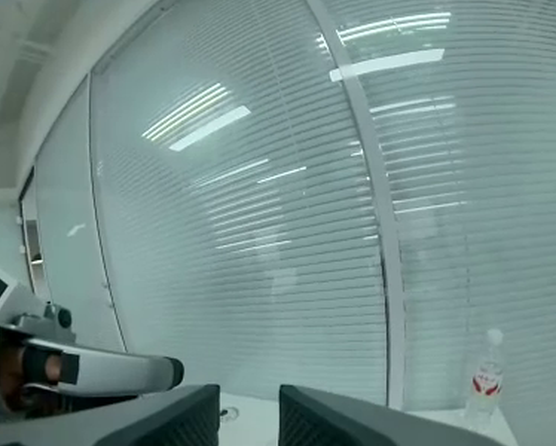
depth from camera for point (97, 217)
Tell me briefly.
Close to 87.1cm.

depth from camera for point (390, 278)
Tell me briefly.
Close to 44.8cm.

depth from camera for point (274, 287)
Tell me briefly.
Close to 57.0cm.

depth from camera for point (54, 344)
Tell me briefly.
Close to 7.6cm.

